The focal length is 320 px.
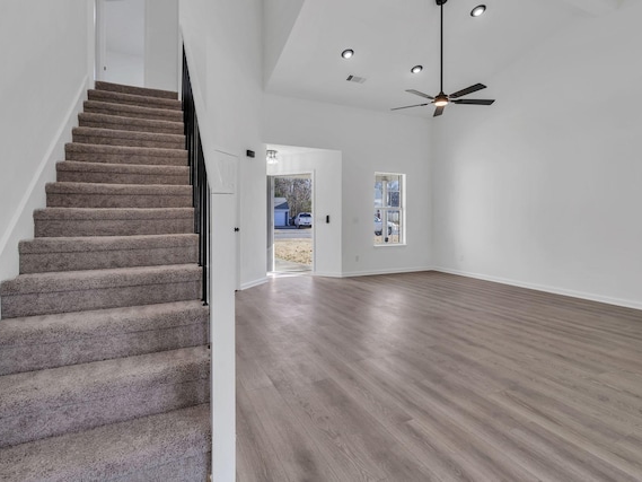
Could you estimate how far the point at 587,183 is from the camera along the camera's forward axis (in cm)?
509

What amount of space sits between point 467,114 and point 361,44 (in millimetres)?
3020

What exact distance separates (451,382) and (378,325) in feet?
4.49

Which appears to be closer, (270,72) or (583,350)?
(583,350)

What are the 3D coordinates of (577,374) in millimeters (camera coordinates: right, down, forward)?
(1979, 1031, 2581)

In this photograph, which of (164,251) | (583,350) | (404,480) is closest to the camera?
(404,480)

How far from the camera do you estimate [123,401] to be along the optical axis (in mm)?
1447

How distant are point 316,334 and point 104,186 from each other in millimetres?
2370

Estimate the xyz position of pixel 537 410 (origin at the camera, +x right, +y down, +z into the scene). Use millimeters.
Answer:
(1348, 1056, 2071)

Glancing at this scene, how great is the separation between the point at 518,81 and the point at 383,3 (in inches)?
121

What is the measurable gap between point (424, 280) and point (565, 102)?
12.3 feet

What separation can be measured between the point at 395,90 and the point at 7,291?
21.9 feet

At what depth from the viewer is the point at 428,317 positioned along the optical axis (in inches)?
160

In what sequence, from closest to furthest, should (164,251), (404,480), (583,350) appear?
1. (404,480)
2. (164,251)
3. (583,350)

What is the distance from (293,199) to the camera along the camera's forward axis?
1356 cm

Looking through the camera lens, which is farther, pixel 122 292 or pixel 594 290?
pixel 594 290

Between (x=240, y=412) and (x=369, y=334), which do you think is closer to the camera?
(x=240, y=412)

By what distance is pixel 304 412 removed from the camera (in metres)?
2.00

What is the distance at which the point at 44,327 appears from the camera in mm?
1551

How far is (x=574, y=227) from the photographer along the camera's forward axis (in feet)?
17.2

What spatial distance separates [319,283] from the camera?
6.21 m

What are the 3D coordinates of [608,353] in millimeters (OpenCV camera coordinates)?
(2575, 1012, 2998)

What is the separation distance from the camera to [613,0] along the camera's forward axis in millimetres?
4686
